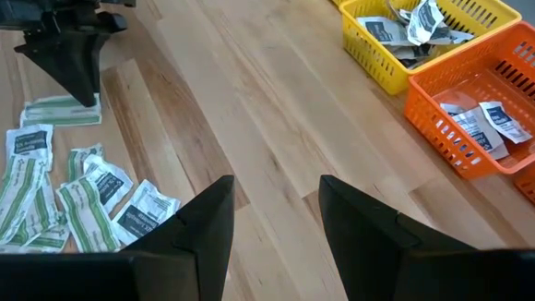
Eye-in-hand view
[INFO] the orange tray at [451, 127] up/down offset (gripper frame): Down 2.8cm.
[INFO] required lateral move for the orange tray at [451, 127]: Right.
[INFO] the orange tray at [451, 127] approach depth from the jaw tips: 14.6cm.
